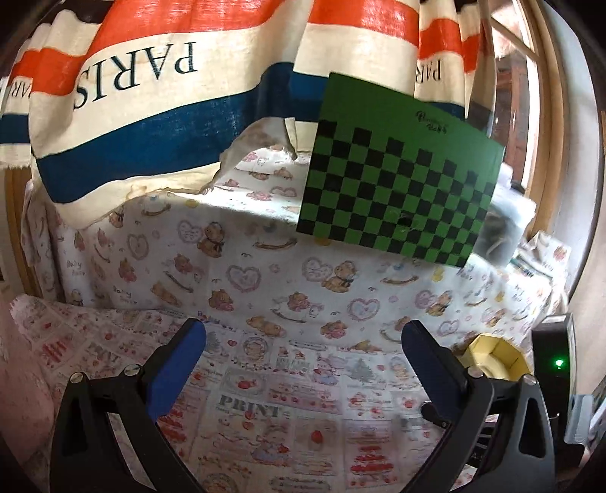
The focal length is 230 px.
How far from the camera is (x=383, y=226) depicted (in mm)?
182

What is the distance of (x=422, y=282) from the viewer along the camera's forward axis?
0.23m

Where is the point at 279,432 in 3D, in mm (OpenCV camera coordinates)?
(-18, 148, 150)

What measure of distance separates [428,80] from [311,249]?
30.1 cm

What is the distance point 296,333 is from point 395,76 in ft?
1.11

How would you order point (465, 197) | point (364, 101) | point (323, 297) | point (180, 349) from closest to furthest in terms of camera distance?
1. point (180, 349)
2. point (364, 101)
3. point (465, 197)
4. point (323, 297)

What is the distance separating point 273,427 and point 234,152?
9.01 inches

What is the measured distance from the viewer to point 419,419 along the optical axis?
0.18 metres

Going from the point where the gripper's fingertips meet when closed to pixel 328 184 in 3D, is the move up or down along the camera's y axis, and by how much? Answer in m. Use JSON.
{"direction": "up", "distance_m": 0.087}

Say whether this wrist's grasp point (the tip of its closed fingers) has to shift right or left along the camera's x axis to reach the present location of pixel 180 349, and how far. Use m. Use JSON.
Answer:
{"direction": "left", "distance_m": 0.048}

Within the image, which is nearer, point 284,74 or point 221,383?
point 284,74

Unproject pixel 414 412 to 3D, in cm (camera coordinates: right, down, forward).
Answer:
(12.1, 16.9, 18.4)

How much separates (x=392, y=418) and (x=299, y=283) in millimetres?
172

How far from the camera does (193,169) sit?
0.20 meters

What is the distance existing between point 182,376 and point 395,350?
0.27 m

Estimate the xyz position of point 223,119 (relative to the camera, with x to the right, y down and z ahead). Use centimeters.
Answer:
(-7.4, -12.7, 18.7)

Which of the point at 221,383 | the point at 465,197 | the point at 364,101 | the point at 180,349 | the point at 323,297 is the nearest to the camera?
the point at 180,349

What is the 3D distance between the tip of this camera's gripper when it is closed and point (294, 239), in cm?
9.5

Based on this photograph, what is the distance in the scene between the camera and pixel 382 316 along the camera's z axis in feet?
0.81

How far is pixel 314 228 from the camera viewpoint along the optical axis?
0.611 ft

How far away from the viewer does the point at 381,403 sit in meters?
0.20

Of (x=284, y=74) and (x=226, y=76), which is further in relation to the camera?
(x=226, y=76)

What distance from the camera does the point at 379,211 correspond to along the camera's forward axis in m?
0.18

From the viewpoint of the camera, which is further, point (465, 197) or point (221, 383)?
point (221, 383)

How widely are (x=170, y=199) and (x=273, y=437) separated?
23.9cm

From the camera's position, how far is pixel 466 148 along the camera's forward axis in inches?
5.67

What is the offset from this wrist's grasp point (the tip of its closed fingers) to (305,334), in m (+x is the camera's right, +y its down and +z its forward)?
(0.005, 0.059, 0.129)
